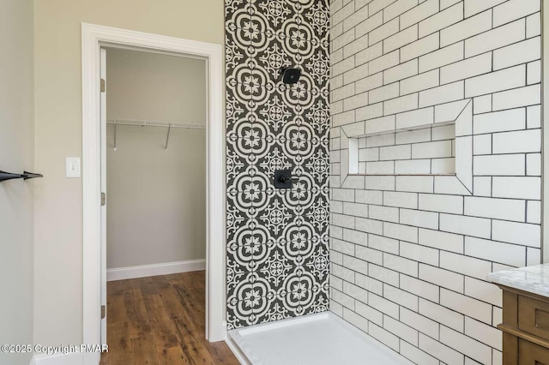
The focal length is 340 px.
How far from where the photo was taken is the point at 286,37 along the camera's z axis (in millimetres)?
2480

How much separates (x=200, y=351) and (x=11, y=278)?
3.98 feet

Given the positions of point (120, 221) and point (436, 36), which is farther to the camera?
point (120, 221)

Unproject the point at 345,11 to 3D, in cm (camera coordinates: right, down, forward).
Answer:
(51, -124, 245)

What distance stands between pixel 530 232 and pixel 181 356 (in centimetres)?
206

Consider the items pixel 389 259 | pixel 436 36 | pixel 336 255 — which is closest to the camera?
pixel 436 36

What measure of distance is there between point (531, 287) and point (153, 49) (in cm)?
227

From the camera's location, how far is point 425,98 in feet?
5.92

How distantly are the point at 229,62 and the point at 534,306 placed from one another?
2.09 m

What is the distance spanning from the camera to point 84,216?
203 cm

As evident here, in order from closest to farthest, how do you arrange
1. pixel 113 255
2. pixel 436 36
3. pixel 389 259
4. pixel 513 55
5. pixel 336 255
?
pixel 513 55, pixel 436 36, pixel 389 259, pixel 336 255, pixel 113 255

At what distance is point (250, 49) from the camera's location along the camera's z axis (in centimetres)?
238

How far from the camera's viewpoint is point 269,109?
2.43 metres

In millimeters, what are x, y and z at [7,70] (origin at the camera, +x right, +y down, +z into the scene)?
(-1182, -495, 1495)

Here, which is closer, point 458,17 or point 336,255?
point 458,17

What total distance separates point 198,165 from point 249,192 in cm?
193

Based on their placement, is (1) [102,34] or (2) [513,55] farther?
(1) [102,34]

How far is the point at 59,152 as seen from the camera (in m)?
1.97

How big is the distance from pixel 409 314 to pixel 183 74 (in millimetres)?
3434

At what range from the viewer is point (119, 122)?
361 cm

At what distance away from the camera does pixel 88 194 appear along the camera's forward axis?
2035 mm

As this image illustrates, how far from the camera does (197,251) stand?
4.17 metres

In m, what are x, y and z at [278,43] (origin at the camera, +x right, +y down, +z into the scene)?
(0.03, -1.01, 2.46)
